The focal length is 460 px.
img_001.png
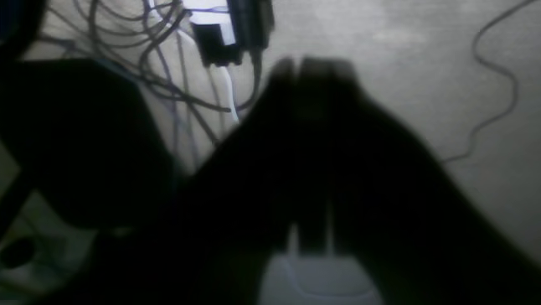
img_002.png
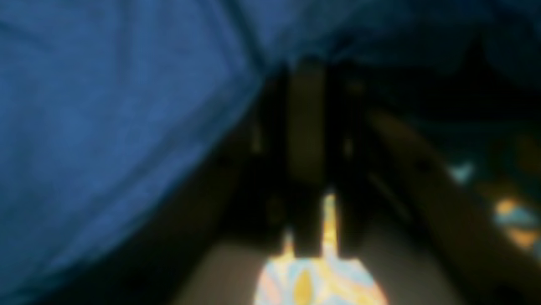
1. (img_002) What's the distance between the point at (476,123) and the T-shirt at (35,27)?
23.7 centimeters
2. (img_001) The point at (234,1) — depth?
65.3 centimeters
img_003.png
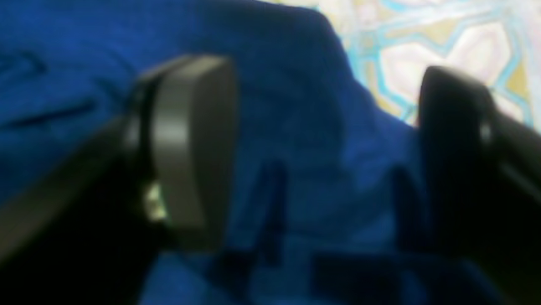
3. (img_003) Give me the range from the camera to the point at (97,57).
22.8 centimeters
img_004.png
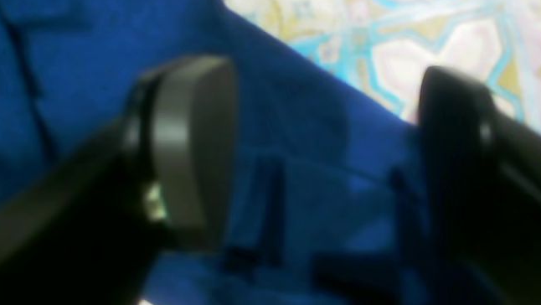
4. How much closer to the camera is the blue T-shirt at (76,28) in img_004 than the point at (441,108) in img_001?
57.1 centimeters
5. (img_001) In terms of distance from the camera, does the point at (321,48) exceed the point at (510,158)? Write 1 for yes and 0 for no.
0
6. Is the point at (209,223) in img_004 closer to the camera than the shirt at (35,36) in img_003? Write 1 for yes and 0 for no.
1
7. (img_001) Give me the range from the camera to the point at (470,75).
73.6 centimeters
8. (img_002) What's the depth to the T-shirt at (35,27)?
26.5 centimeters
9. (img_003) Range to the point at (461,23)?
22.3 centimeters
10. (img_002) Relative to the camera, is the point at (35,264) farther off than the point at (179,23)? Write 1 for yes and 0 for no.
1
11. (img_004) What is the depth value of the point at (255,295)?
22.3 centimeters
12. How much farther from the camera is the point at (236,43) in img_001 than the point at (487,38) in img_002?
53.9 centimeters
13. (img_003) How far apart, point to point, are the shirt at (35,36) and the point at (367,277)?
19.9 centimeters
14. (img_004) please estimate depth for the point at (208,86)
9.6 centimeters
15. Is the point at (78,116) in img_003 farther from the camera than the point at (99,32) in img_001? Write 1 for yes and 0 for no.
0
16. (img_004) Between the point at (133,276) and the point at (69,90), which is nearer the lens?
The point at (133,276)
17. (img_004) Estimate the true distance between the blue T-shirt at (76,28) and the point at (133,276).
15.8 centimeters
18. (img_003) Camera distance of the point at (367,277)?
21.2 centimeters
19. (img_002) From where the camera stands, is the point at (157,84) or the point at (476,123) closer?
The point at (476,123)
